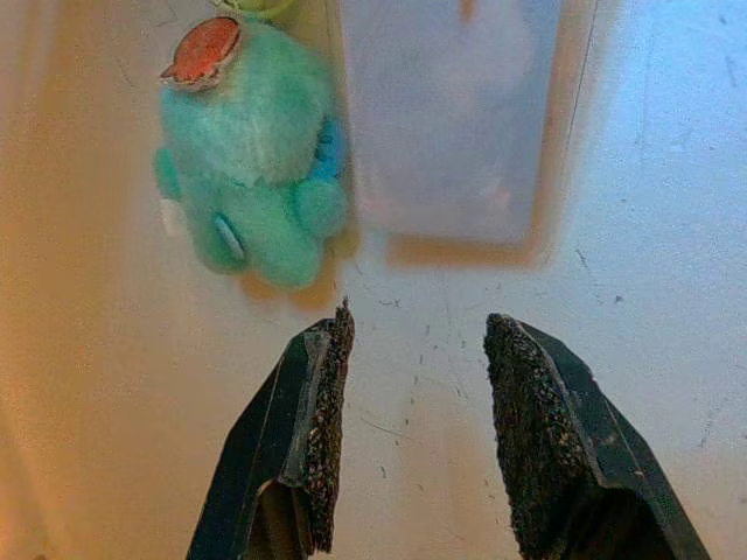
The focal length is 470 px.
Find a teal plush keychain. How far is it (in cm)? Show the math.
Pixel: (258, 186)
Edges: (165, 144), (343, 144)
Size in pixels = 343 − 165 = 178 px
True size ≈ 5.8 cm
Depth = focal length × true size / size in pixels = 470 × 5.8 / 178 = 15.3 cm
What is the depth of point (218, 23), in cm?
14.9
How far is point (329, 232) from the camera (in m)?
0.163
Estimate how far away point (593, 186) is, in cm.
12.8
